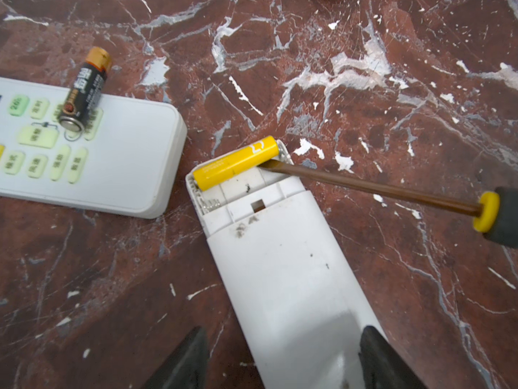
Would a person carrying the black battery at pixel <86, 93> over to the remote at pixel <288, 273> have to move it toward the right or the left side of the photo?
Right.
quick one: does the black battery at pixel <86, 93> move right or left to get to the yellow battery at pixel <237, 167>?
Right.
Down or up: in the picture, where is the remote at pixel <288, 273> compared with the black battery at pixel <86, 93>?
Down.
